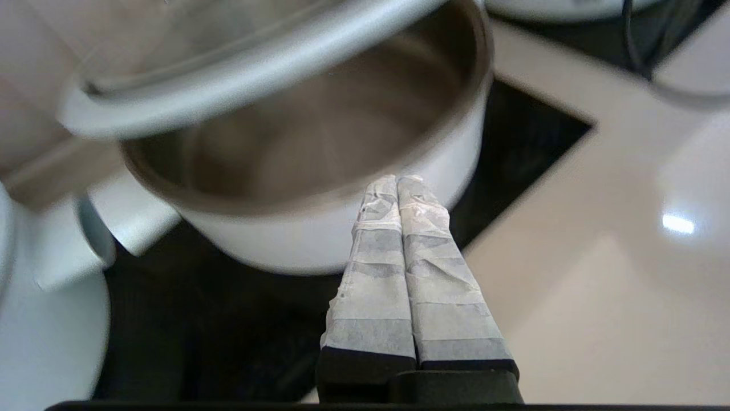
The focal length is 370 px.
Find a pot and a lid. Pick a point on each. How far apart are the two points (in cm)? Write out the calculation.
Pot: pixel (262, 173), depth ≈ 40.1 cm
Lid: pixel (203, 39), depth ≈ 39.8 cm
Offset in the image plane ≈ 15.7 cm
Depth offset = 40.1 - 39.8 = 0.3 cm
Total distance = √(offset in the image plane² + depth offset²) = √(15.7² + 0.3²) = 15.7 cm
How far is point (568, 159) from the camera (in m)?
0.355
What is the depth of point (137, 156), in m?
0.287
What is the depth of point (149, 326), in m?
0.325
